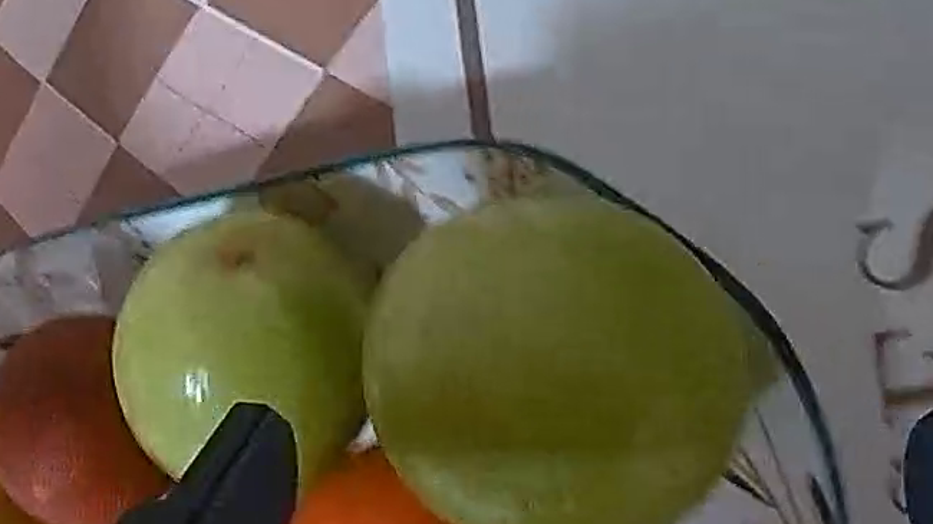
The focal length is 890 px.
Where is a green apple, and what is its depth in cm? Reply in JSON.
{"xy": [559, 378], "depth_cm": 11.7}
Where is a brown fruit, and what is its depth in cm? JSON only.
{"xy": [65, 455], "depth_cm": 16.4}
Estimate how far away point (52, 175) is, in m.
0.254
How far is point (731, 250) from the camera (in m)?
0.172
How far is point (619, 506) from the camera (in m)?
0.118
